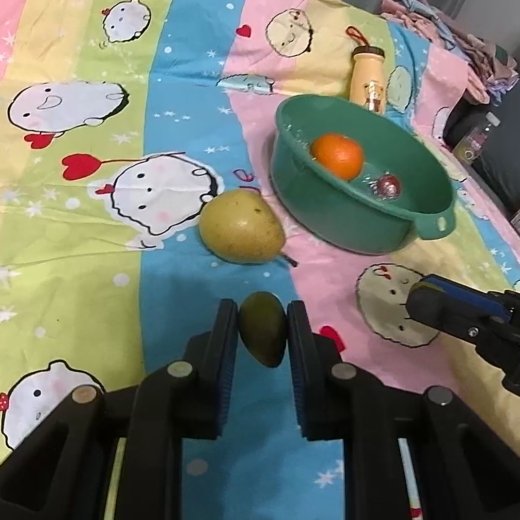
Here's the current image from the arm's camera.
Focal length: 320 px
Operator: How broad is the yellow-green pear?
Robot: 5.6 centimetres or so.
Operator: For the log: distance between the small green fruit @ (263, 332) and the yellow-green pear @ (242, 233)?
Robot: I'd say 11.4 centimetres.
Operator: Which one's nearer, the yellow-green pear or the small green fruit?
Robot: The small green fruit is nearer the lens.
